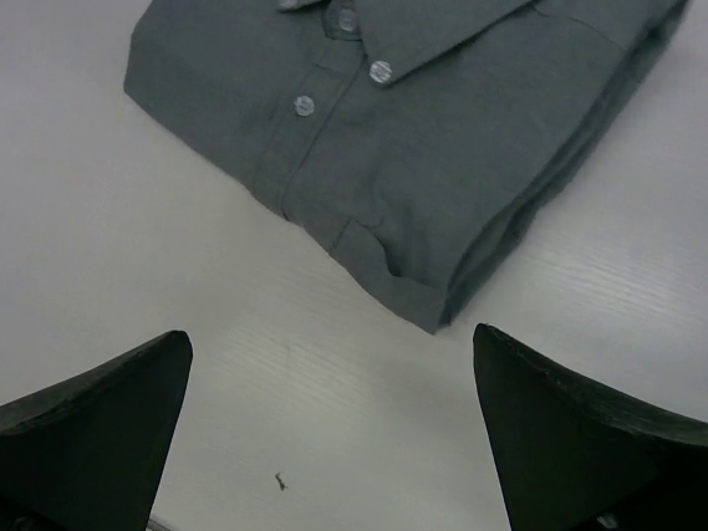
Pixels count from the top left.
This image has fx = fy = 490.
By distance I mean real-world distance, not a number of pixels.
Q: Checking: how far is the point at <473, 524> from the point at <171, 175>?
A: 31.3 centimetres.
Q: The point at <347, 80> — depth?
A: 29.0 centimetres.
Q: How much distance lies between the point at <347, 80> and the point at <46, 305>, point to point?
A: 29.4 centimetres.
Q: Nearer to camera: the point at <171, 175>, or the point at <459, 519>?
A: The point at <459, 519>.
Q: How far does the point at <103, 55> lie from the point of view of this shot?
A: 37.8 centimetres.
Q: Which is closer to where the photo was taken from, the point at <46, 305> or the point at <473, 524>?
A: The point at <473, 524>.
